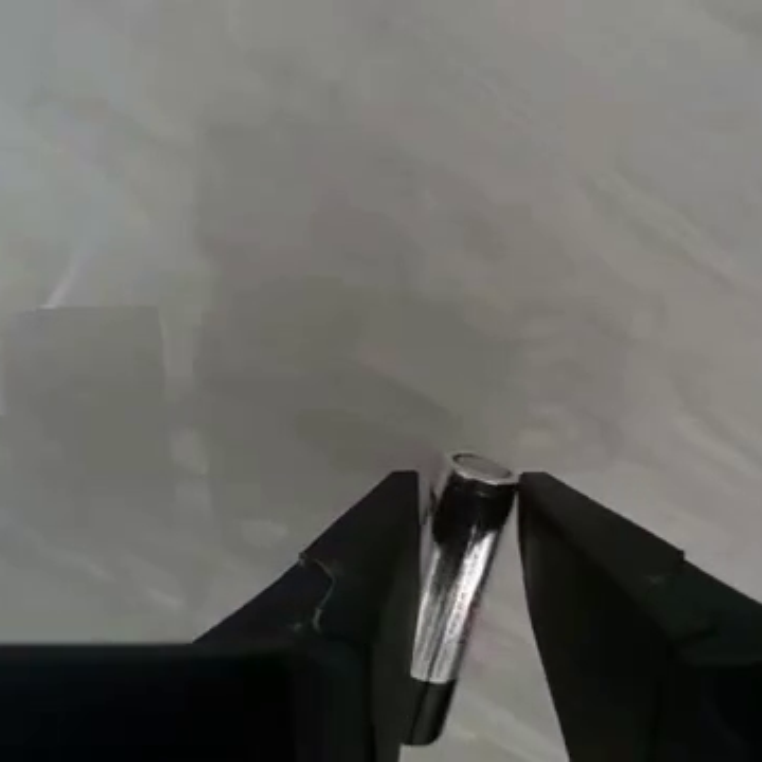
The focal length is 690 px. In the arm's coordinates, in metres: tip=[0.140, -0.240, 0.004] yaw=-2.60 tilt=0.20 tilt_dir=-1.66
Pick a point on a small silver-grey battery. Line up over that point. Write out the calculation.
Small silver-grey battery: pixel (464, 530)
Where the gripper would land: (468, 500)
Error right in the picture ≈ 0.000 m
Error up in the picture ≈ -0.006 m
Picture right, in the arm's axes = (cos(yaw), sin(yaw)) = (cos(-2.60), sin(-2.60)) = (-0.857, -0.516)
Picture up, in the arm's axes = (-sin(yaw), cos(yaw)) = (0.516, -0.857)
Move = error right × picture right + error up × picture up = 0.000 × (-0.857, -0.516) + (-0.006) × (0.516, -0.857) = (-0.003, 0.005) m
New position = tip + move = (0.140, -0.240) + (-0.003, 0.005) = (0.137, -0.235) m
Length of the move = √((-0.003)² + 0.005²) = 0.006 m
Lined up before the move (within 0.02 m)? 0.006 < 0.02, so yes
